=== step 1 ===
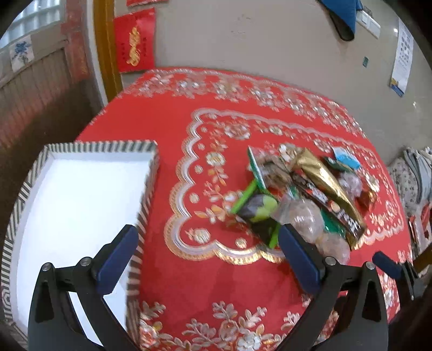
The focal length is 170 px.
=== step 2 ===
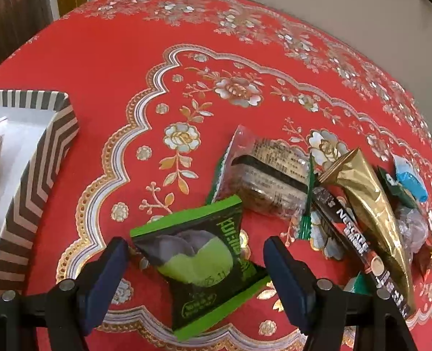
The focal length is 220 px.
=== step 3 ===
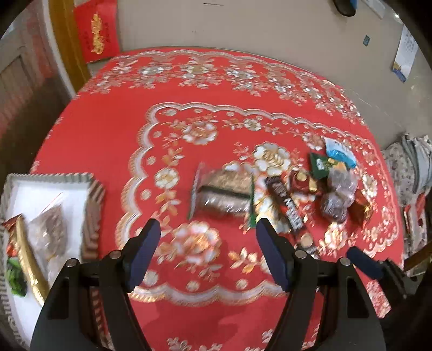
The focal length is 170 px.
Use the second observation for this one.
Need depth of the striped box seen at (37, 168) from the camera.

9.5 cm.

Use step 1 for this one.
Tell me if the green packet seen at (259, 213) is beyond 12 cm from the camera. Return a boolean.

True

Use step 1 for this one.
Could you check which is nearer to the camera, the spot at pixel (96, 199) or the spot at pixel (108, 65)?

The spot at pixel (96, 199).

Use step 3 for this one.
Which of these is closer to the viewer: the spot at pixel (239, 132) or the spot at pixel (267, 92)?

The spot at pixel (239, 132).

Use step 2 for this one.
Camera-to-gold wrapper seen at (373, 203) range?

13.5 cm.

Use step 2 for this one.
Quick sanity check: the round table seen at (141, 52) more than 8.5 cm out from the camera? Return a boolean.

True

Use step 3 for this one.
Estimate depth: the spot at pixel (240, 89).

29.5 cm.

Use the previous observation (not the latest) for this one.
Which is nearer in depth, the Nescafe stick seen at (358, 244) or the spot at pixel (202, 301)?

The spot at pixel (202, 301).

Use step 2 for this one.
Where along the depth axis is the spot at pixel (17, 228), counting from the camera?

8.1 cm.

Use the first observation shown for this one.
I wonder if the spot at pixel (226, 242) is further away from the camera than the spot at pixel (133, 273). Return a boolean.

True

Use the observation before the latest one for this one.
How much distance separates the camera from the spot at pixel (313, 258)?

14.3 cm.

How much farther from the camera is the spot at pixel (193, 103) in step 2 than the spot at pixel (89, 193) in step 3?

4.6 cm.

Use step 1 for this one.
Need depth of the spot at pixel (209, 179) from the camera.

22.0 cm.

